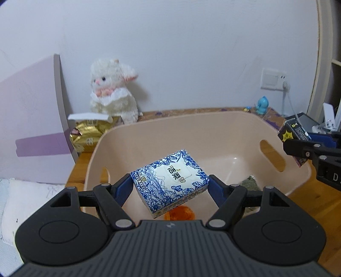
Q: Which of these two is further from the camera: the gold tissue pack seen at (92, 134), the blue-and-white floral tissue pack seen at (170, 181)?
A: the gold tissue pack
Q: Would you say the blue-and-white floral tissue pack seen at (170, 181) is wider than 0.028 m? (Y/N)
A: Y
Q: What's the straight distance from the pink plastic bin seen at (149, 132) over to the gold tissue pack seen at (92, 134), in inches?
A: 7.7 in
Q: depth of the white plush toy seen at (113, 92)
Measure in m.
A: 0.425 m
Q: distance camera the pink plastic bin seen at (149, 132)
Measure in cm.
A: 28.9 cm
